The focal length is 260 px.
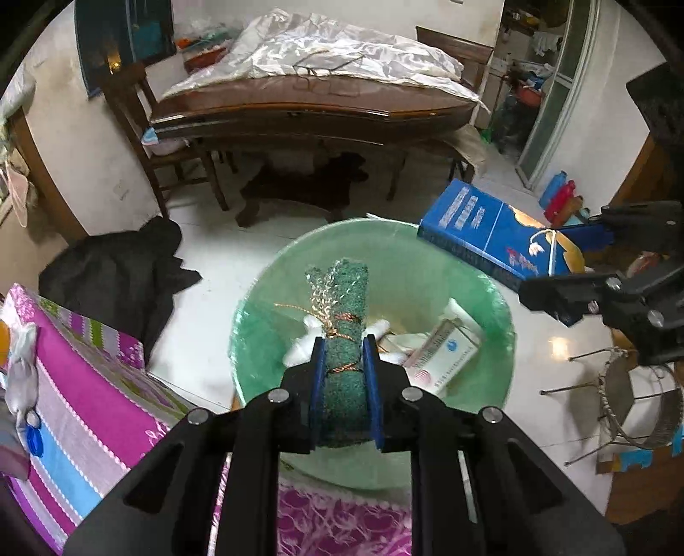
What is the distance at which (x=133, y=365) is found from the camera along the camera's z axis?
52.1cm

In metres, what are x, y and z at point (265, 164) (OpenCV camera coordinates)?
(-0.383, -0.570, 1.142)

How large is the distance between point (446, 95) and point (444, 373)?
67.8 cm

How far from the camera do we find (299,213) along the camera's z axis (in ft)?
4.268

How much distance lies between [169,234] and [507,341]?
1.508 m

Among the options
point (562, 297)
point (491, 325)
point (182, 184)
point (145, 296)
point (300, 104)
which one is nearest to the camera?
point (562, 297)

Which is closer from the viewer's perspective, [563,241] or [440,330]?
[563,241]

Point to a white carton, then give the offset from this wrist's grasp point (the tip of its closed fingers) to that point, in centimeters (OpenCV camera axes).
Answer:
(445, 355), offset (10.3, 4.0, 11.7)

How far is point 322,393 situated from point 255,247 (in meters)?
1.183

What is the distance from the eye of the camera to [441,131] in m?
0.505

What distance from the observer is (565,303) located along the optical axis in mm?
83

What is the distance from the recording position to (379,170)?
1530 millimetres

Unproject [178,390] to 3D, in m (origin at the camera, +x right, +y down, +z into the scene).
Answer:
(-0.646, 0.418, 0.804)

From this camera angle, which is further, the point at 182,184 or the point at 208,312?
the point at 182,184

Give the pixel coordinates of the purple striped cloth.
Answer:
[86,385]

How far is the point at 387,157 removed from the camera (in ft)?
5.323

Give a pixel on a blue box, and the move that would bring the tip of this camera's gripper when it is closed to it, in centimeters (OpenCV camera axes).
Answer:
(483, 231), offset (7.3, -6.1, -0.9)

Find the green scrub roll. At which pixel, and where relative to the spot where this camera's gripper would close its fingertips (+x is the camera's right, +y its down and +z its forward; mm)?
(342, 295), offset (-1, -28, -3)

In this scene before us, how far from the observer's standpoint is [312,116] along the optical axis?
1.399 ft

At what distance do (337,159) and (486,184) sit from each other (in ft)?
3.661

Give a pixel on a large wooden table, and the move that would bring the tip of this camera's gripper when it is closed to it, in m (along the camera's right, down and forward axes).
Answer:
(321,107), offset (-0.043, -0.361, 0.280)

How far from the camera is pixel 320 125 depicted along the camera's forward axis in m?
0.444

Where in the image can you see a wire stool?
(629, 396)
